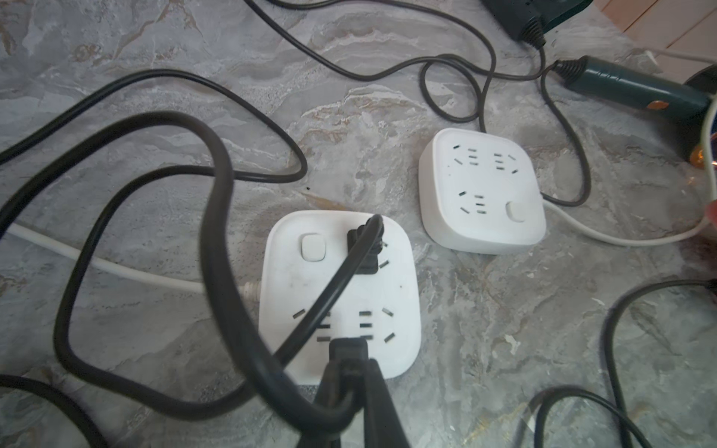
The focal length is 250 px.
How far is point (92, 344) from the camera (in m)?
0.142
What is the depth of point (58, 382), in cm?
13.4
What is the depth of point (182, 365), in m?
0.147
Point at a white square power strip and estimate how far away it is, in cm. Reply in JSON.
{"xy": [479, 192], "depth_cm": 19.6}
